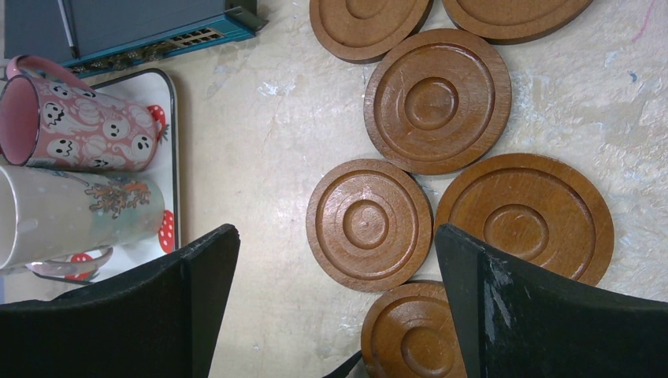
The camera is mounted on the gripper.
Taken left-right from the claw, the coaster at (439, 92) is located 3.0 in right.
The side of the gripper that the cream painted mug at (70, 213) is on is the left.
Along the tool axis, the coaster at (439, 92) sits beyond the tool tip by 5.5 in.
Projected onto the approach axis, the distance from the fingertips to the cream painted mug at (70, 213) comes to 3.9 in.
